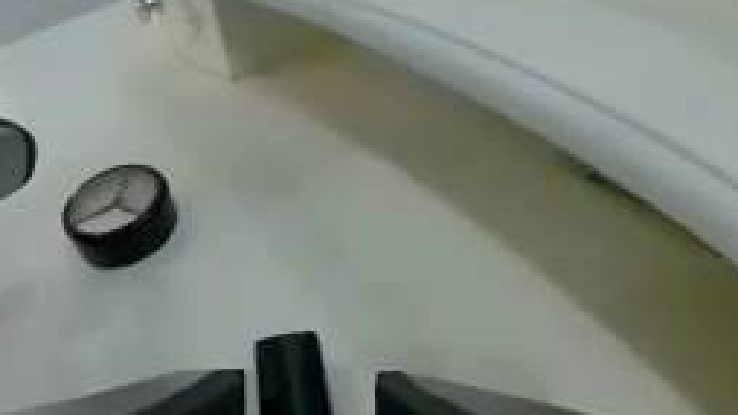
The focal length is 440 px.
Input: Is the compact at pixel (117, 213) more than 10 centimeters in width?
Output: Nope.
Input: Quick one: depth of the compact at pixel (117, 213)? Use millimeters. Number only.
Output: 179
